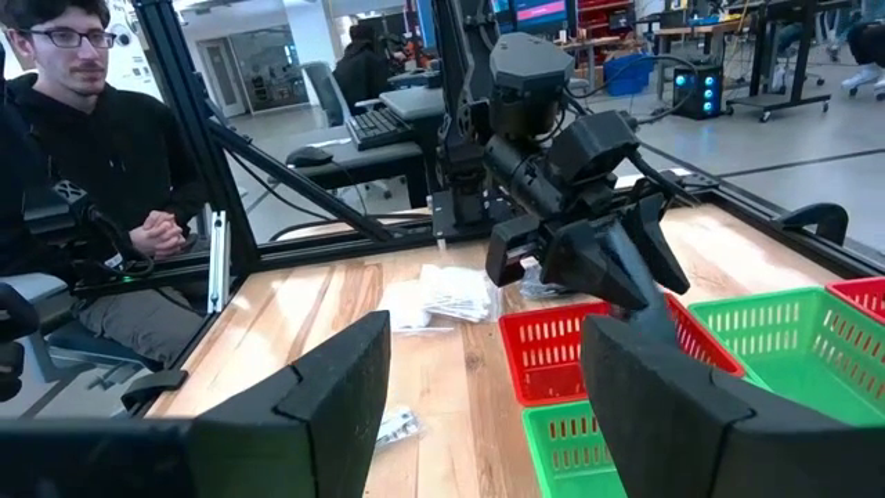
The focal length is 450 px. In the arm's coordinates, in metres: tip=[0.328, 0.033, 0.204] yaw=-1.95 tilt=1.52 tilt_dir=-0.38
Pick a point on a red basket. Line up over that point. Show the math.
Red basket: pixel (542, 332)
Spot straight below the gripper: below the picture
Gap right in the picture ≈ 0.052 m
Gap up in the picture ≈ 0.252 m
Picture right, in the arm's axes = (cos(yaw), sin(yaw)) = (cos(-1.95), sin(-1.95)) = (-0.370, -0.929)
Picture up, in the arm's axes = (-sin(yaw), cos(yaw)) = (0.929, -0.370)
Move = gap right * picture right + gap up * picture up = 0.052 * (-0.370, -0.929) + 0.252 * (0.929, -0.370) = (0.215, -0.142) m
New position = tip + move = (0.328, 0.033) + (0.215, -0.142) = (0.543, -0.109) m
Length of the move = sqrt(0.215^2 + (-0.142)^2) = 0.258 m
Already lined up (within 0.02 m)? 0.258 >= 0.02, so no
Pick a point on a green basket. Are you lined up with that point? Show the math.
Green basket: pixel (806, 343)
Spot straight below the gripper: below the picture
Gap right in the picture ≈ 0.266 m
Gap up in the picture ≈ 0.218 m
Picture right, in the arm's axes = (cos(yaw), sin(yaw)) = (cos(-1.95), sin(-1.95)) = (-0.370, -0.929)
Picture up, in the arm's axes = (-sin(yaw), cos(yaw)) = (0.929, -0.370)
Move = gap right * picture right + gap up * picture up = 0.266 * (-0.370, -0.929) + 0.218 * (0.929, -0.370) = (0.104, -0.328) m
New position = tip + move = (0.328, 0.033) + (0.104, -0.328) = (0.432, -0.295) m
Length of the move = sqrt(0.104^2 + (-0.328)^2) = 0.344 m
Lined up (within 0.02 m)? 0.344 >= 0.02, so no
